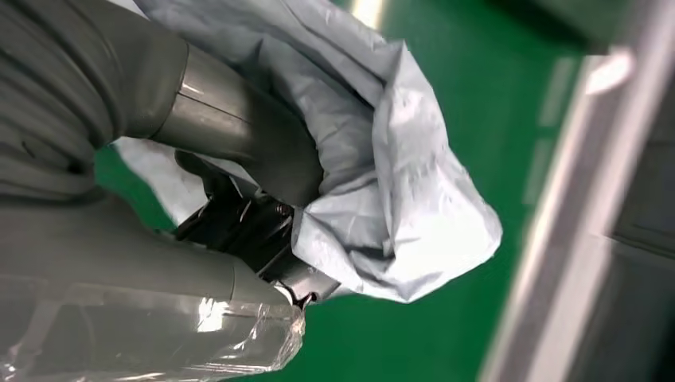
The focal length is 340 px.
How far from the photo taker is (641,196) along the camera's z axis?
1.71 meters
